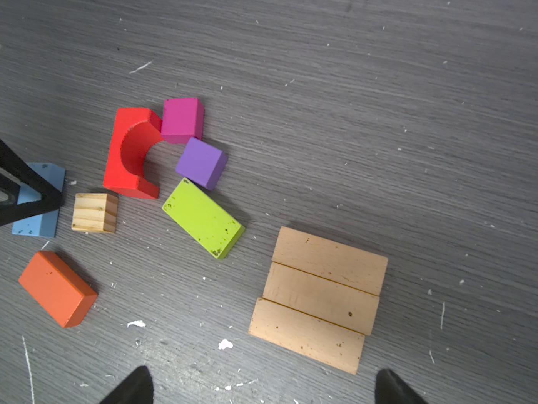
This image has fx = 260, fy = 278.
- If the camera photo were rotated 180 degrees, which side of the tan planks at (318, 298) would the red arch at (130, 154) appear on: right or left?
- Right
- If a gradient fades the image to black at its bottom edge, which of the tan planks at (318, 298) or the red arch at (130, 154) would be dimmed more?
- The tan planks
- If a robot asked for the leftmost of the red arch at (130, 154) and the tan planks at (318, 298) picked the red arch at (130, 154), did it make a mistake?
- No
